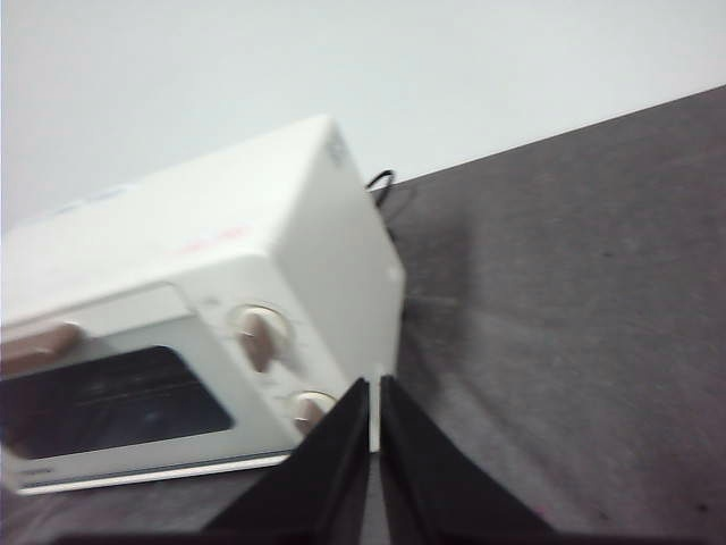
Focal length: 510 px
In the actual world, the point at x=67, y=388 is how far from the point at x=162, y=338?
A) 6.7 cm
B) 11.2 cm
B) 11.2 cm

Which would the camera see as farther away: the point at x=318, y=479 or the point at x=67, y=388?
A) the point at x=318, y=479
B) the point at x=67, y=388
B) the point at x=67, y=388

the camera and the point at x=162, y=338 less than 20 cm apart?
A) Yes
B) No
B) No

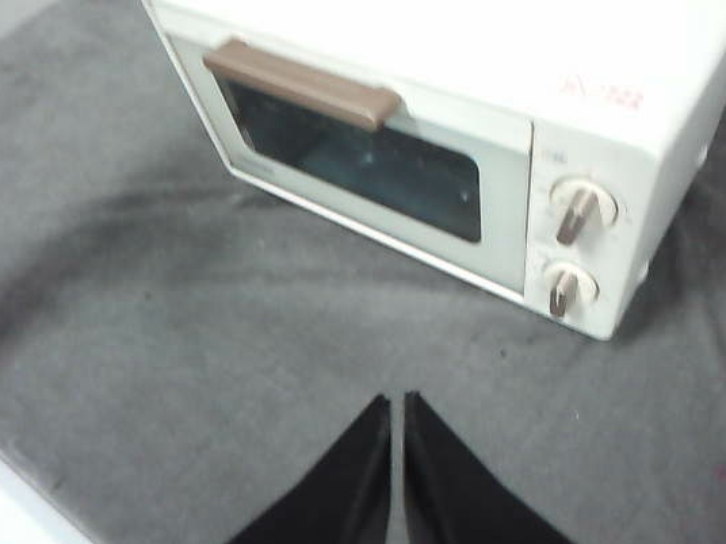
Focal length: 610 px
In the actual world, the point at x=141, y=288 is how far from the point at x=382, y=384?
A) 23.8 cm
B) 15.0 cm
A) 23.8 cm

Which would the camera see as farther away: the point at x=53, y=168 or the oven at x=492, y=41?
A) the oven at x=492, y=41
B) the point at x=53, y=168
B) the point at x=53, y=168

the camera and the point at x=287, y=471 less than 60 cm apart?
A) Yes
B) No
A) Yes

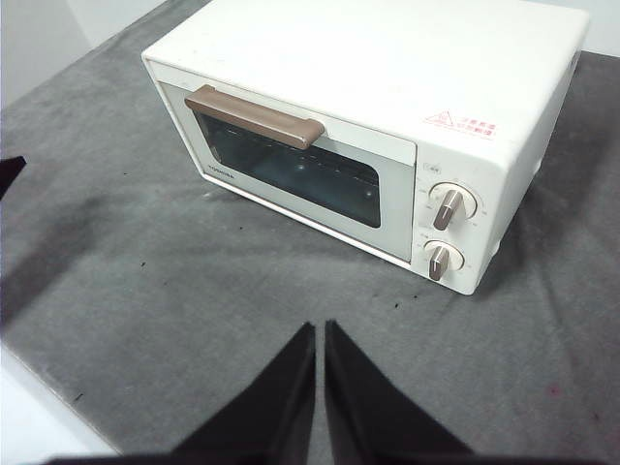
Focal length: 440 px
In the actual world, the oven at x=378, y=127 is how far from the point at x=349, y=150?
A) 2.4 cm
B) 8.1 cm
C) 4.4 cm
C) 4.4 cm

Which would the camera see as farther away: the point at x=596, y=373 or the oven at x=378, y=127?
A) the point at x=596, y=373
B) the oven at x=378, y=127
A) the point at x=596, y=373

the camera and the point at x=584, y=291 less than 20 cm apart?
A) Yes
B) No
B) No

